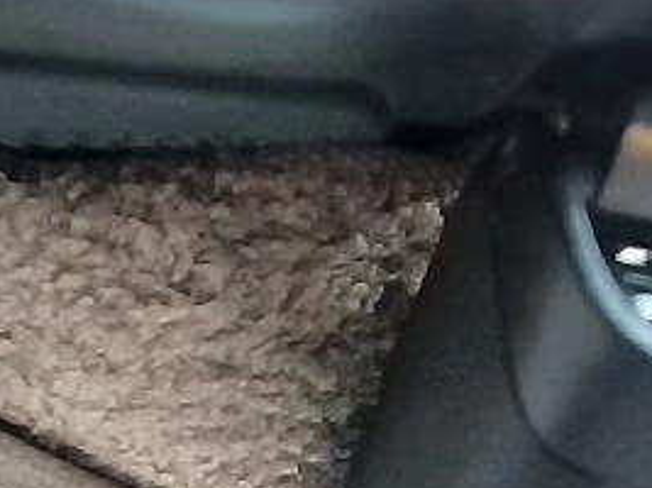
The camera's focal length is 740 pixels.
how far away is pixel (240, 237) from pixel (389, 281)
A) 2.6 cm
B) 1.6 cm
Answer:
B) 1.6 cm
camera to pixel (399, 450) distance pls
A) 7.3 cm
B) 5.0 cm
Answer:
A) 7.3 cm
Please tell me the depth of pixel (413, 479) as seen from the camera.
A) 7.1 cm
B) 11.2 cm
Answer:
A) 7.1 cm
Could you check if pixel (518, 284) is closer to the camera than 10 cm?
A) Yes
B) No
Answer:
A) Yes
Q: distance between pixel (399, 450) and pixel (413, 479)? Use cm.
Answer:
0.4 cm.
